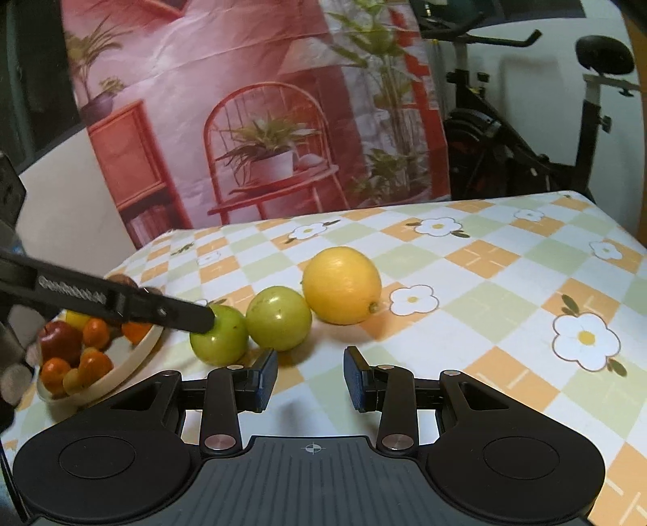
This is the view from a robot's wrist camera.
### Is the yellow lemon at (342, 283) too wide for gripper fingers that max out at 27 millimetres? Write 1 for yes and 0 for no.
1

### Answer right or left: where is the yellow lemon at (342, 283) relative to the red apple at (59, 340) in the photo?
right

